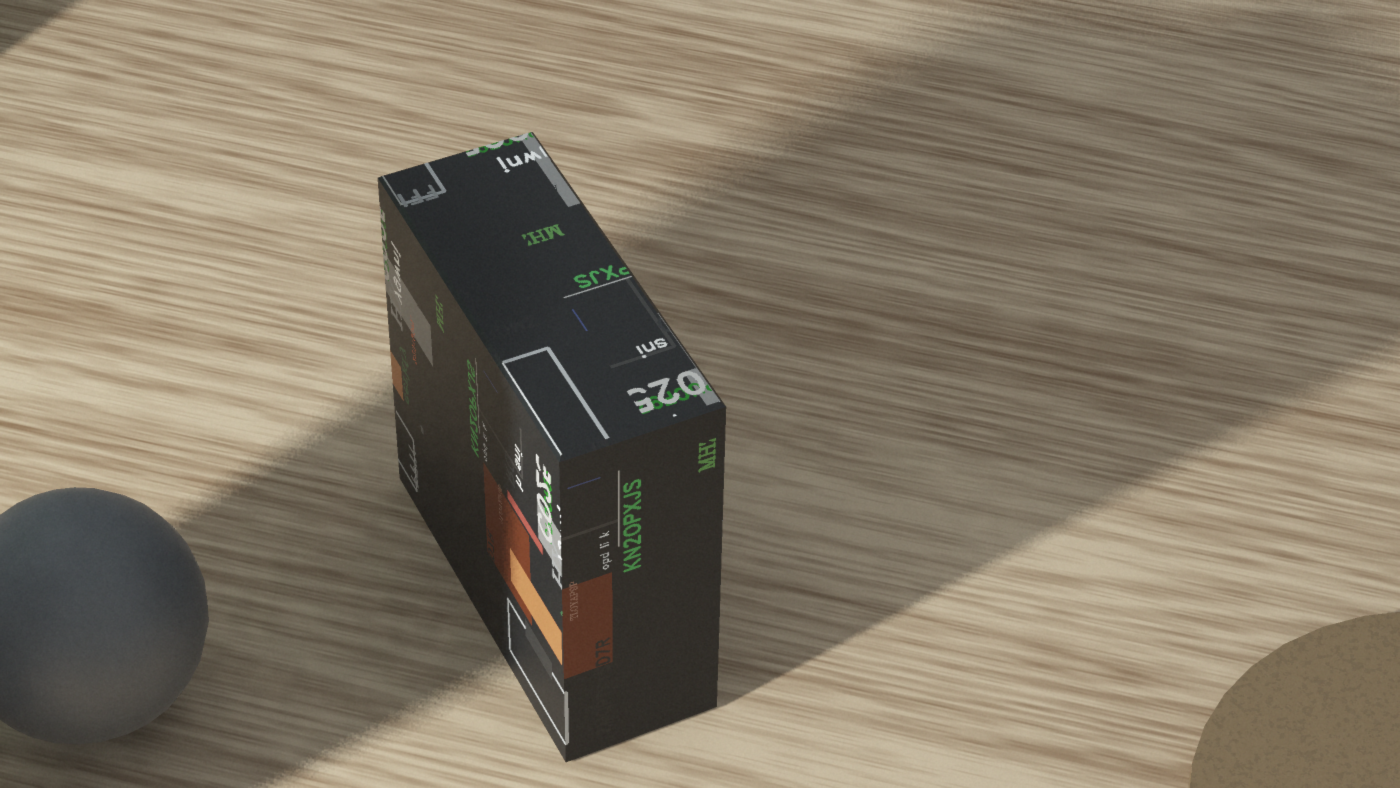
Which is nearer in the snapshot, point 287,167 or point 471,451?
point 471,451

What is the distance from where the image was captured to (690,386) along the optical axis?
48.4cm

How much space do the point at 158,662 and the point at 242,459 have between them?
0.077 meters

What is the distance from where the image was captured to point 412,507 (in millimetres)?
566

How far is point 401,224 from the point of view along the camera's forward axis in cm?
51.5

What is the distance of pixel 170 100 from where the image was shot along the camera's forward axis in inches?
25.56

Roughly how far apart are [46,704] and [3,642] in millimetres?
12

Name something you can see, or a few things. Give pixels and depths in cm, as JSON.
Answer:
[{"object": "box", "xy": [555, 442], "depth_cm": 47.5}]

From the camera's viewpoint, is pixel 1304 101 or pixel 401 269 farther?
pixel 1304 101

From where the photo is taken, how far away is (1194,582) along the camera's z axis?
0.556m

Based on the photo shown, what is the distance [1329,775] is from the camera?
20.46 inches

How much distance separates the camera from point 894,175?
2.086 feet

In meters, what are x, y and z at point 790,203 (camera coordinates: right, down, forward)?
(0.018, -0.039, 0.629)

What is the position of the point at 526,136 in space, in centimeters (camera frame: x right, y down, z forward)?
(-3.0, -4.4, 52.7)

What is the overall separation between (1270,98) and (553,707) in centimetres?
23.0

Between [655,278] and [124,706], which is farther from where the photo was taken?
[655,278]

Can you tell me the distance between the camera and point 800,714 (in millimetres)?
533

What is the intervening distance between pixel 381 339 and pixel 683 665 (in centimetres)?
11.2
